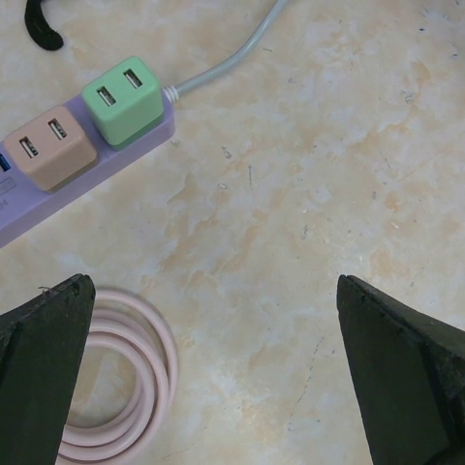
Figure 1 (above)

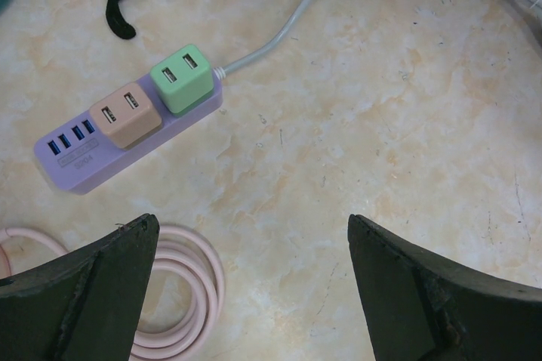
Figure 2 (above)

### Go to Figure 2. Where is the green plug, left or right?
left

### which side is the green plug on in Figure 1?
left

